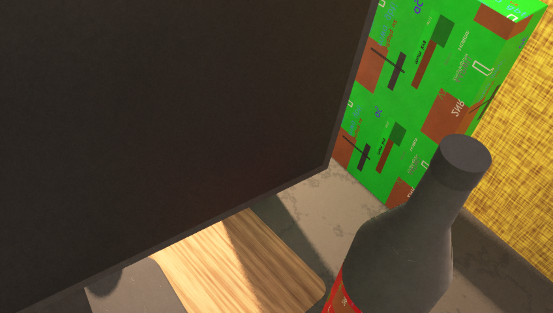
dist pixel (394, 184) to the bottle seen at (411, 238) (centimetres):
29
closer to camera (pixel (350, 137) vs the box seen at (426, 84)):
box seen at (426, 84)
the bottle seen at (411, 238) distance from viewpoint (centimetres):
32
pixel (394, 184) distance to camera (centimetres):
61
farther target (pixel (401, 105), pixel (512, 53)):
pixel (401, 105)
camera-to-pixel (49, 85) distance (centimetres):
23
pixel (346, 137) distance from lens (centimetres):
64
pixel (150, 308) depth from viewpoint (centimetres):
50
